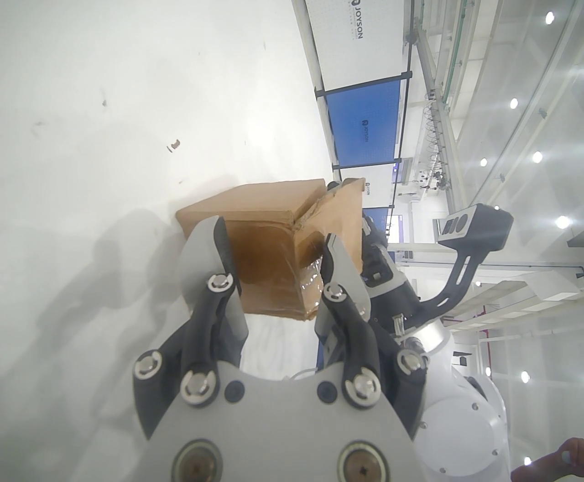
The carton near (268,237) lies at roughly 0.117 m from the camera.
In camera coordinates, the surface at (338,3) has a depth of 2.102 m.
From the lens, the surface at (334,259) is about 0.112 m away.
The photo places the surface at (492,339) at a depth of 5.322 m.
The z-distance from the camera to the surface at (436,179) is 5.976 m.
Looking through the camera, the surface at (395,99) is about 2.789 m away.
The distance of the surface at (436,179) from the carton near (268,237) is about 7.466 m.
